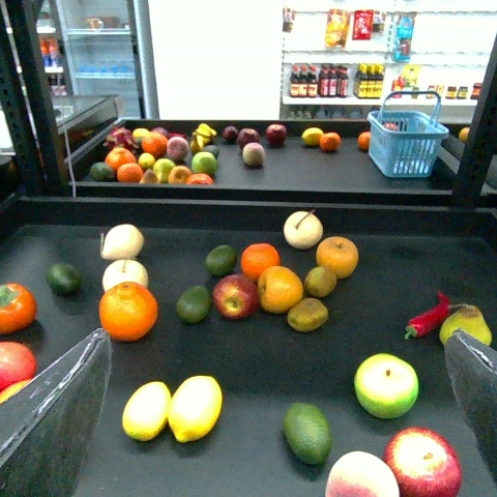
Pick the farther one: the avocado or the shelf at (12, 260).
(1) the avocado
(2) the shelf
(2)

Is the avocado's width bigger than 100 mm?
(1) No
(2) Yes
(1)

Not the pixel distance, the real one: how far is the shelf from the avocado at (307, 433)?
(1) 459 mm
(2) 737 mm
(2)

